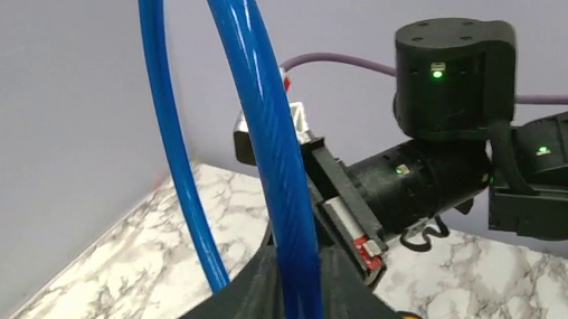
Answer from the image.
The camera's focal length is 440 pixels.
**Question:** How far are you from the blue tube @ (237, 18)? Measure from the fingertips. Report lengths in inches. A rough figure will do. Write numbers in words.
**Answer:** three inches

